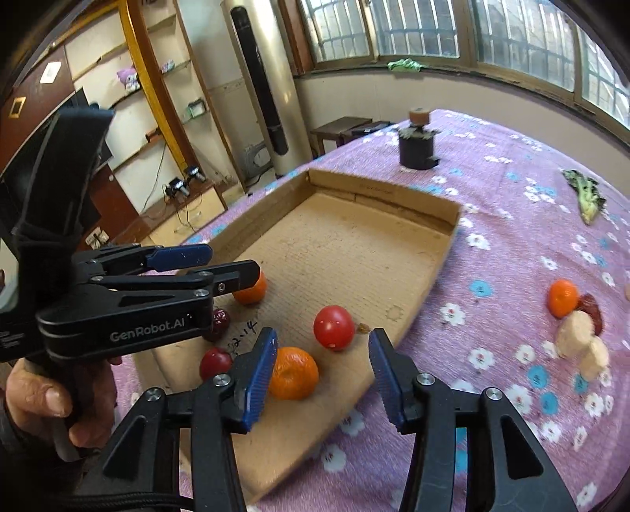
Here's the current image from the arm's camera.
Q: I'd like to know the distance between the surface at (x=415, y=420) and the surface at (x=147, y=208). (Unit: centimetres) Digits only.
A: 221.8
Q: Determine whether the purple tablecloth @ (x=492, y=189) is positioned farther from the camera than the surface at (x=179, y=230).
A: No.
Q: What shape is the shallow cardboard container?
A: It is rectangular, with low sides.
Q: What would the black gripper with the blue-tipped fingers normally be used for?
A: Grasping and picking up objects
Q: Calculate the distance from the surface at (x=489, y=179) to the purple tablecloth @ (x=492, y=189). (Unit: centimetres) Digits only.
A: 3.1
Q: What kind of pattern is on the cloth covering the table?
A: The cloth is purple with a pattern of white and blue flowers.
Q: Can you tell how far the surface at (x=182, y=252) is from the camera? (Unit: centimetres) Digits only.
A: 17.1
